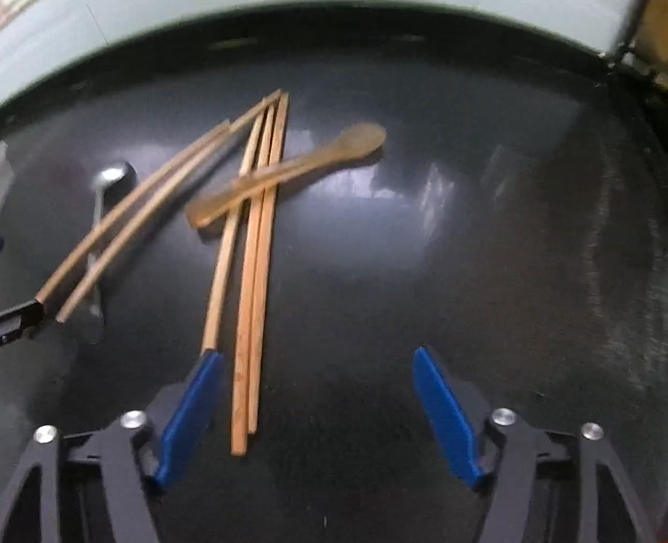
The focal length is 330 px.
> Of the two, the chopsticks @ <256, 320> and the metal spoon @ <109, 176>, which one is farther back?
the metal spoon
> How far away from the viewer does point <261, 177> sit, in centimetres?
20.2 cm
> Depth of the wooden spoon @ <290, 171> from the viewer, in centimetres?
20.7 cm
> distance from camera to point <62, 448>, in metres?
0.056 m
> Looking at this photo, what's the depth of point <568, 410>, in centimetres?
15.0 cm
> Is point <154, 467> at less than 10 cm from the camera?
yes
